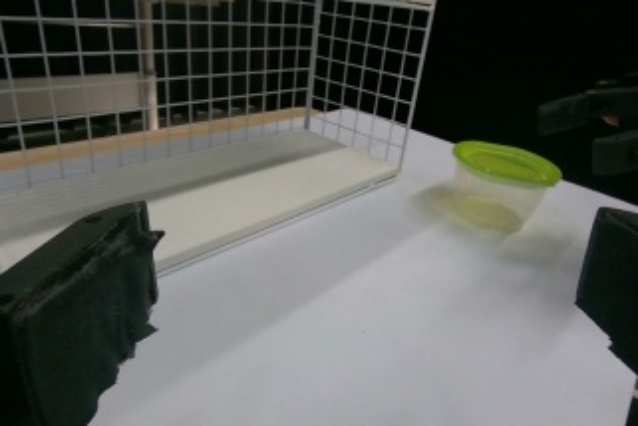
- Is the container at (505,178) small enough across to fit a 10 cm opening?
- yes
